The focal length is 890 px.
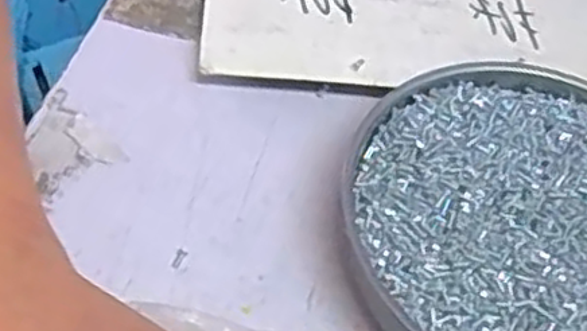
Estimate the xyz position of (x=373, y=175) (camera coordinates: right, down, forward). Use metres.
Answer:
(0.029, 0.004, 0.316)

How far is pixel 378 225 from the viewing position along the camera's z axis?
304mm

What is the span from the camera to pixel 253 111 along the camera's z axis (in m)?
0.352

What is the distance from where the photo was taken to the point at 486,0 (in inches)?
15.48

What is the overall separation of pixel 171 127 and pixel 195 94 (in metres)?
0.020

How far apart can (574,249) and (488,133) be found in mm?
54

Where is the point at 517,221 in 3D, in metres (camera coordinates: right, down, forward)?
(0.080, 0.020, 0.312)

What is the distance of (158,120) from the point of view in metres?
0.344

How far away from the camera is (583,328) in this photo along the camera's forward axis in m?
0.285

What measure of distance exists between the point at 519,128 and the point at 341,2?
0.099m

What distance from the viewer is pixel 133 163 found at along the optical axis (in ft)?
1.084

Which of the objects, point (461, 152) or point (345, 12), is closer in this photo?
point (461, 152)

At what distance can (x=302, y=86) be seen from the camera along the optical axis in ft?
1.178

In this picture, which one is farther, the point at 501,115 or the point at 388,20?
the point at 388,20

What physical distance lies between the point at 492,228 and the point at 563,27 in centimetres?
12.5

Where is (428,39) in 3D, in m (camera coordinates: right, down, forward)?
(0.058, -0.054, 0.374)

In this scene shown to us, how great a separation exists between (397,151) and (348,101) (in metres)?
0.045

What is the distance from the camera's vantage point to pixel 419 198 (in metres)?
0.314

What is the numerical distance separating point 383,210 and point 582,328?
76 millimetres

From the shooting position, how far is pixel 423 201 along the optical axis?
0.313m

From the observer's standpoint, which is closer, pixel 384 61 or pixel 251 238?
pixel 251 238
